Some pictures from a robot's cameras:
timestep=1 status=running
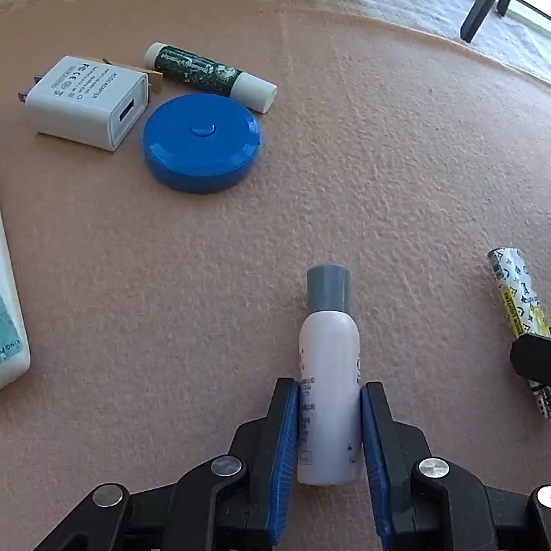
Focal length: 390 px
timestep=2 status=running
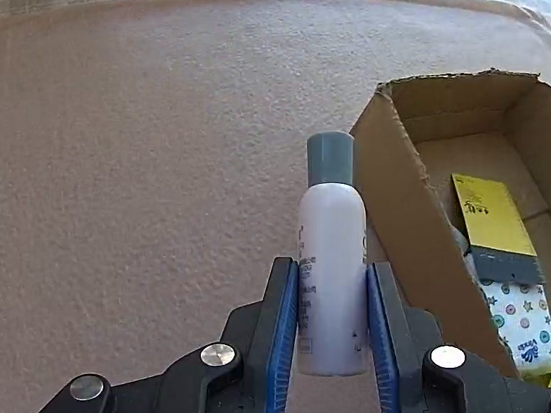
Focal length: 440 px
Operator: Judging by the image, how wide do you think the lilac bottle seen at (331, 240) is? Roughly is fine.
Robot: Approximately 2 centimeters.
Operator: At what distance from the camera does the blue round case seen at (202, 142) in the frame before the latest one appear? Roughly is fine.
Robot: Looks like 14 centimeters.
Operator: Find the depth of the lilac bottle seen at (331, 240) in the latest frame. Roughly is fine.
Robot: 12 centimeters from the camera.
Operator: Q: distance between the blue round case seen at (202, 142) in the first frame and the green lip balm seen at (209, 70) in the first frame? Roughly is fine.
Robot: approx 5 centimeters
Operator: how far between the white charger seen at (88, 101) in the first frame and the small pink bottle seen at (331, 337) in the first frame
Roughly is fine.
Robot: Looks like 13 centimeters.
